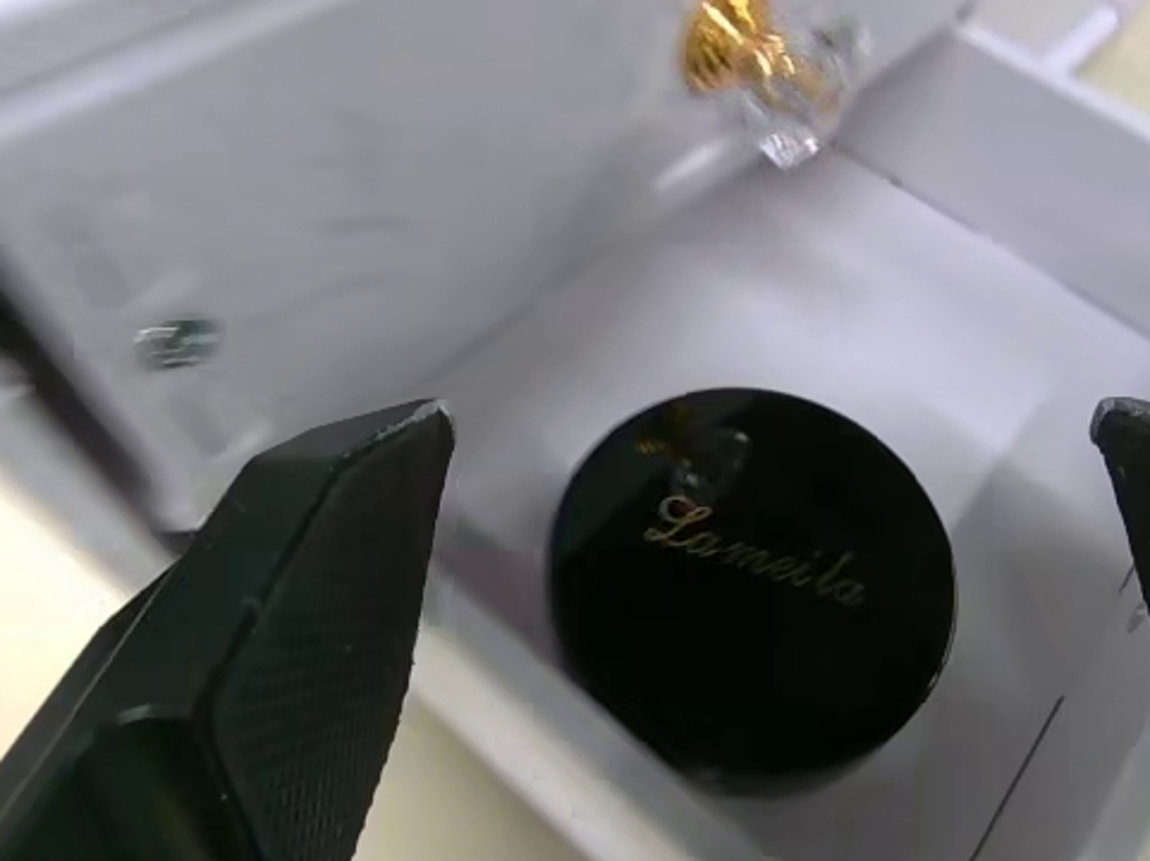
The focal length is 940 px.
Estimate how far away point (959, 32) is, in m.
0.171
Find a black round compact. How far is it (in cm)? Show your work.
Position in the image: (751, 589)
Opposite edges: (606, 438), (898, 731)
Size in the image = sqrt((898 - 606)^2 + (731 - 438)^2) = 414 px
True size: about 4.2 cm
Distance = focal length * true size / size in the image = 940 * 4.2 / 414 = 9.5 cm
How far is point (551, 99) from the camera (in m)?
0.097
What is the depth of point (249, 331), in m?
0.084
